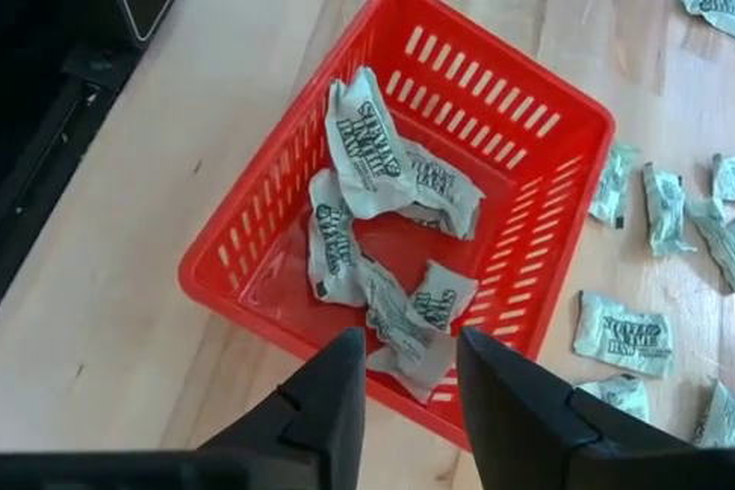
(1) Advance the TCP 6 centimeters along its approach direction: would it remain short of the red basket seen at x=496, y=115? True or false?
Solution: true
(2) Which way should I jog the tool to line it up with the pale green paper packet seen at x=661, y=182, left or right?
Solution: right
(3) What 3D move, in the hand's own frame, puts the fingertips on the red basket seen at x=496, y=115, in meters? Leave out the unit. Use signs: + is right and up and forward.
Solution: [0.045, 0.042, 0.139]
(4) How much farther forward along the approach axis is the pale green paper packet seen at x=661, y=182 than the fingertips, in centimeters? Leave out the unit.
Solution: 17.8
